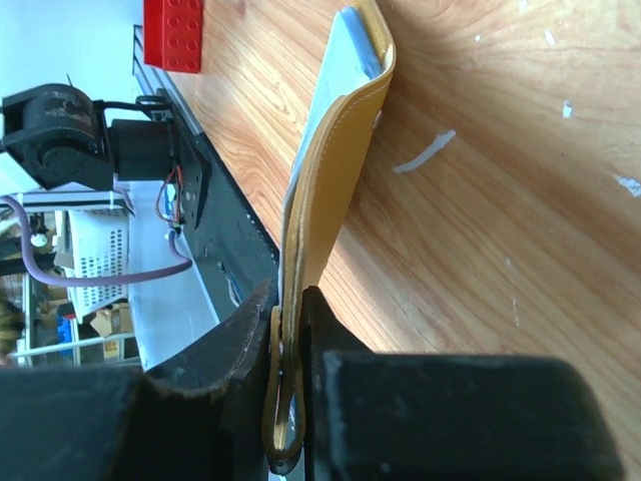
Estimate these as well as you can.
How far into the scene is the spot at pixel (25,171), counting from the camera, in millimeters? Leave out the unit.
365
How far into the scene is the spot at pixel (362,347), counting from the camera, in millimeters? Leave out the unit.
90
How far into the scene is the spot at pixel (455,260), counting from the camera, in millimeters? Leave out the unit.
156
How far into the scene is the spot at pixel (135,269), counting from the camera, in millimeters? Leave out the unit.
821
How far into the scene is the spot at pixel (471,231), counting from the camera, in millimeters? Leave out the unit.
148
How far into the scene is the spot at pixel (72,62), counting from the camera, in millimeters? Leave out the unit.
623
